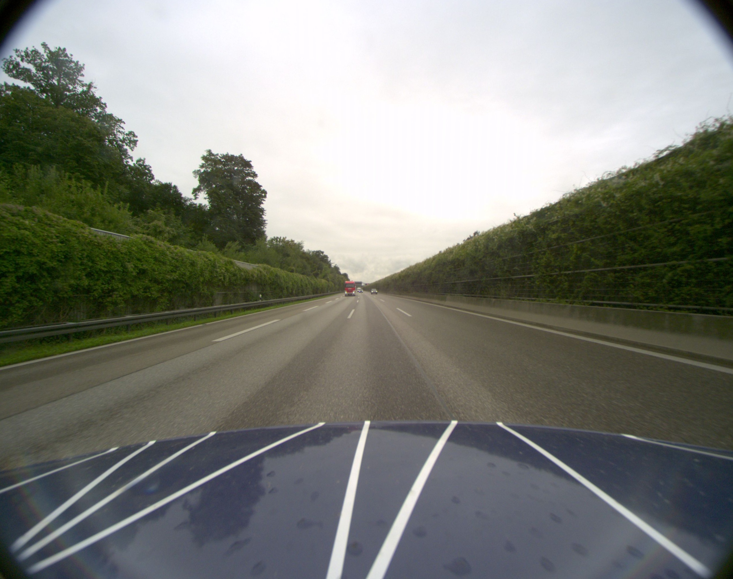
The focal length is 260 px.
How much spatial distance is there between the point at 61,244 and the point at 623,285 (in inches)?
702

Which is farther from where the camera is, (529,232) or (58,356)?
(529,232)

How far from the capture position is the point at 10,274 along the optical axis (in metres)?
7.69

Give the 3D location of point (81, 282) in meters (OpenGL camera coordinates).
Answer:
(-10.71, 0.36, -9.64)

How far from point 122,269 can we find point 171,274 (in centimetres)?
277

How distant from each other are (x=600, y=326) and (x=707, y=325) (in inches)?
88.7

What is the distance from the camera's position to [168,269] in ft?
44.6

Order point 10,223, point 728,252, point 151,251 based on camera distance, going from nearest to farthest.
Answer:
point 728,252 → point 10,223 → point 151,251

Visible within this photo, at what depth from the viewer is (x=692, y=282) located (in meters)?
5.60

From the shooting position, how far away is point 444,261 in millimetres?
22425

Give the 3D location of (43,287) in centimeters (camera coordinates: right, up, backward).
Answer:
(-1097, 16, -871)

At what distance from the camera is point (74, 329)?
808 centimetres

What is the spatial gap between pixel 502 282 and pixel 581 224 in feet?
18.0

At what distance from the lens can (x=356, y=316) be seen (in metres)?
15.5

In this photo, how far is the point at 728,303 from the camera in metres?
5.07

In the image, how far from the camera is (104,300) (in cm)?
1090

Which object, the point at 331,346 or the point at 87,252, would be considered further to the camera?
the point at 87,252

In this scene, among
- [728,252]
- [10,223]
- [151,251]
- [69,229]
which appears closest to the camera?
[728,252]

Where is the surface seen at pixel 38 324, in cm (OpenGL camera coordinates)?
(-1128, -111, -880)

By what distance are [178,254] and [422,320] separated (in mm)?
14024

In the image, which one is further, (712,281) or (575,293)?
(575,293)

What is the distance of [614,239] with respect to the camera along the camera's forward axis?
726 centimetres

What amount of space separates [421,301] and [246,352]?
78.4 ft
